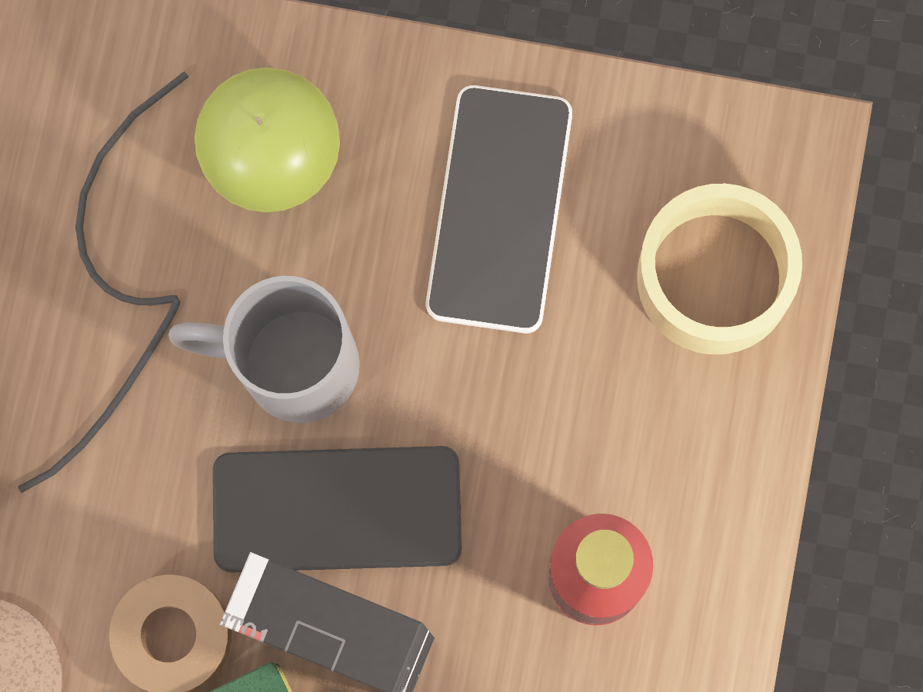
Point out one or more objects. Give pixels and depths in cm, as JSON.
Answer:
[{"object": "phone", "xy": [499, 209], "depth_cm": 142.4}]

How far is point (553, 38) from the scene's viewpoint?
226.0 centimetres

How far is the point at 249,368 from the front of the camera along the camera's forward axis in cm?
141.7

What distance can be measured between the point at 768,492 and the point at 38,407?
43.1 cm

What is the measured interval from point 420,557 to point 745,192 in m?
0.28

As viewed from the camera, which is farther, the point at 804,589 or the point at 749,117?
the point at 804,589

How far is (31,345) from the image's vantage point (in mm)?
1426

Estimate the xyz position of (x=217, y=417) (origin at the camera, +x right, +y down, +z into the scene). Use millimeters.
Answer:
(-144, 42, 1416)

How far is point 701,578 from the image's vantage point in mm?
1394

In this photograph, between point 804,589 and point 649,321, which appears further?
point 804,589

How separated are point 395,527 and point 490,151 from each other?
0.23 metres

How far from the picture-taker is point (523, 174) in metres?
1.43

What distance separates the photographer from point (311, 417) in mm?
1399

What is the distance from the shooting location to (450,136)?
1.44 meters

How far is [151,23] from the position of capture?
57.36 inches

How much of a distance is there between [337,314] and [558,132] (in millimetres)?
194

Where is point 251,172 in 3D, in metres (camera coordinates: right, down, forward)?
(-0.120, -0.099, 1.368)
